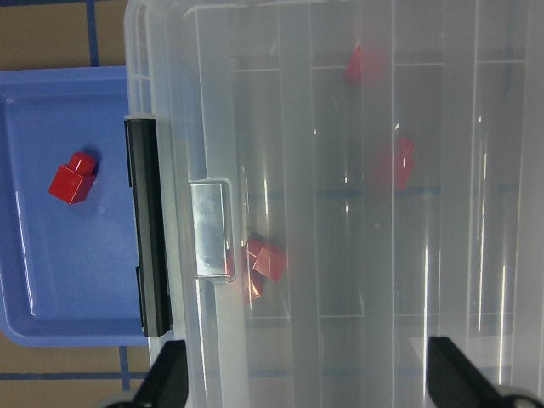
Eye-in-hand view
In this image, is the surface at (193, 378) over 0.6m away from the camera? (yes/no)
no
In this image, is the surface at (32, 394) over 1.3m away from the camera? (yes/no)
no
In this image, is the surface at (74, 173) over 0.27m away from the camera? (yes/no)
yes
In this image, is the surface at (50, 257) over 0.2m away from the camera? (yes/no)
yes
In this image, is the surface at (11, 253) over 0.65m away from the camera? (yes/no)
no
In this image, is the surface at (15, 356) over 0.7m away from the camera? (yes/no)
no
